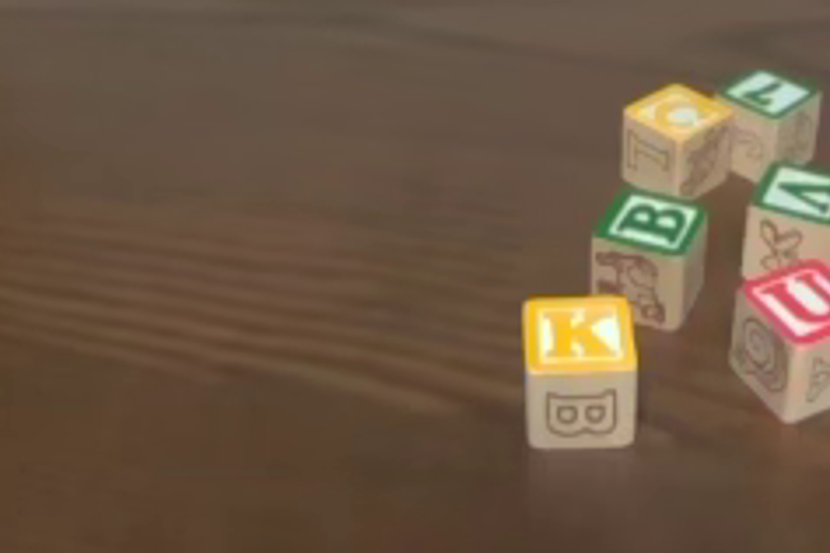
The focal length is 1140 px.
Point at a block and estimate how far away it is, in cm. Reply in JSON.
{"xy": [807, 320], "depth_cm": 31.9}
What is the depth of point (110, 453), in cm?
32.1
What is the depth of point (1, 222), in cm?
41.7
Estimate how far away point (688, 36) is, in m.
0.534
